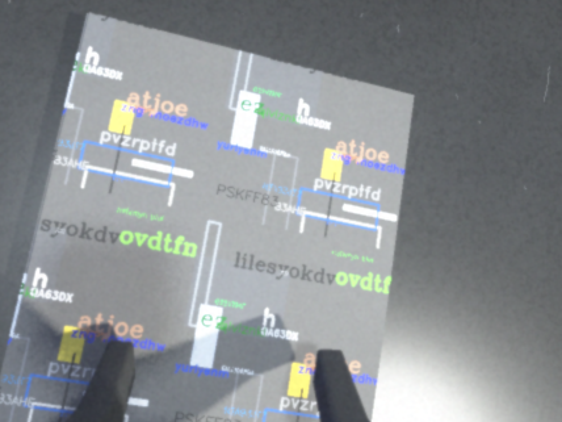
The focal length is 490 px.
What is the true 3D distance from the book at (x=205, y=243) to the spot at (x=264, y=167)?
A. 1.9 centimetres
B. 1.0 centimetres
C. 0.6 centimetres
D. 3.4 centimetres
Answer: D.
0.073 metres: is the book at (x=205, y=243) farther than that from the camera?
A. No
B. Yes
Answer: B.
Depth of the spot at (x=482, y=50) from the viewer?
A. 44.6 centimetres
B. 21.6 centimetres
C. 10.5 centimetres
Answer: B.
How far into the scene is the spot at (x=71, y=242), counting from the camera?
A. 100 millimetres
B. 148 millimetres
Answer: B.
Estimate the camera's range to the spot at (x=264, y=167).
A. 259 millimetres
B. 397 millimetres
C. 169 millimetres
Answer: C.
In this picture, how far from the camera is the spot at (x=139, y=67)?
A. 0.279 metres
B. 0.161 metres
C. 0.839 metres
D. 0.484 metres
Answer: B.
